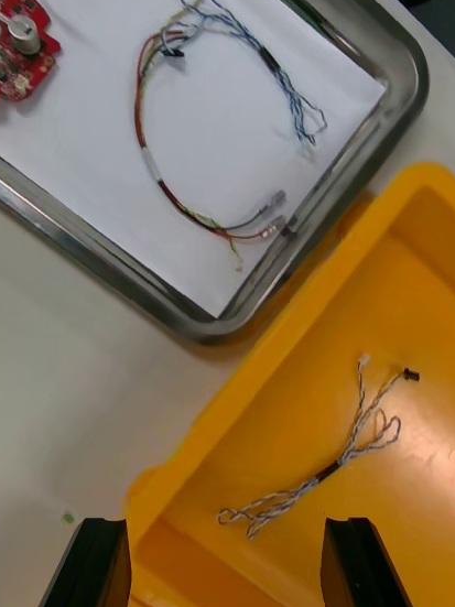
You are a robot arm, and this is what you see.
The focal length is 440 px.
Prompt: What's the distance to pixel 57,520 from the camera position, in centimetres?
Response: 28.6 centimetres

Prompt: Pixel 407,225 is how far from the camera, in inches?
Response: 12.1 inches

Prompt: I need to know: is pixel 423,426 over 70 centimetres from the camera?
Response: no

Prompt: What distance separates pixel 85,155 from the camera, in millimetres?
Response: 297 millimetres

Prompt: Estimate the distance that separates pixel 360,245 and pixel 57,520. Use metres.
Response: 0.266 metres

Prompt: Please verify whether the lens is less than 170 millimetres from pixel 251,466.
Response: no

